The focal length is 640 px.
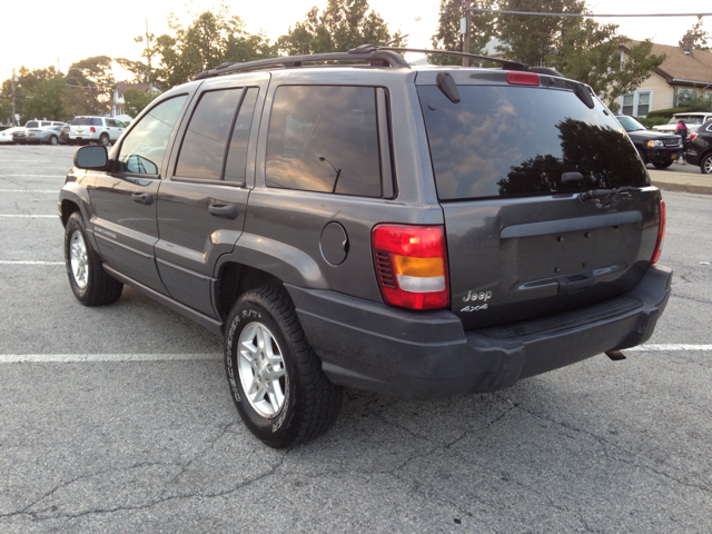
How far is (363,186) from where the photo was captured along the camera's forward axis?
2695mm

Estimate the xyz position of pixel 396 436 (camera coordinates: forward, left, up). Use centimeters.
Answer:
(326, -21, -86)

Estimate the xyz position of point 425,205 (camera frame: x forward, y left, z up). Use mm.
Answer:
(2520, -272, 242)

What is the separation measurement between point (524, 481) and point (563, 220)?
46.2 inches

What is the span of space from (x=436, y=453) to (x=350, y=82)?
1791 millimetres

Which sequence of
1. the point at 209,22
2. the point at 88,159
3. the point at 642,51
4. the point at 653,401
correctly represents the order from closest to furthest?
the point at 653,401 < the point at 88,159 < the point at 642,51 < the point at 209,22

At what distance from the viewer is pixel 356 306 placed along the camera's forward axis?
2.62 m

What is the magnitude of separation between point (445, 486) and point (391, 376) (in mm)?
616

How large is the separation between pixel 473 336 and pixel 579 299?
0.73m

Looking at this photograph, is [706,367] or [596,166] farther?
[706,367]

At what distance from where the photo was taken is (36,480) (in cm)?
283

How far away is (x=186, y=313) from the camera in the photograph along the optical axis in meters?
3.88

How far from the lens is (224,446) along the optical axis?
315 cm

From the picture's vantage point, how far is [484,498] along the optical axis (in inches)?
108

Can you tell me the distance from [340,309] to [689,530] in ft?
5.34

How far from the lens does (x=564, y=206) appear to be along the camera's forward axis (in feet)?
9.41

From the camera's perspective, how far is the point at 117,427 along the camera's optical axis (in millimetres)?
3312

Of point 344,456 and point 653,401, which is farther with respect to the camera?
point 653,401

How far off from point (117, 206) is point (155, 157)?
1.92ft

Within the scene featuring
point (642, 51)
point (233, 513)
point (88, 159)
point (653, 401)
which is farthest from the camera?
point (642, 51)

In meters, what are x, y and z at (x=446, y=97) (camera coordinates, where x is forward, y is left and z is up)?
(2.73, -0.39, 0.72)

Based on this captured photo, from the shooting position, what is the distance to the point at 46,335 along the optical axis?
15.4 feet

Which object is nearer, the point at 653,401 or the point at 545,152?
the point at 545,152
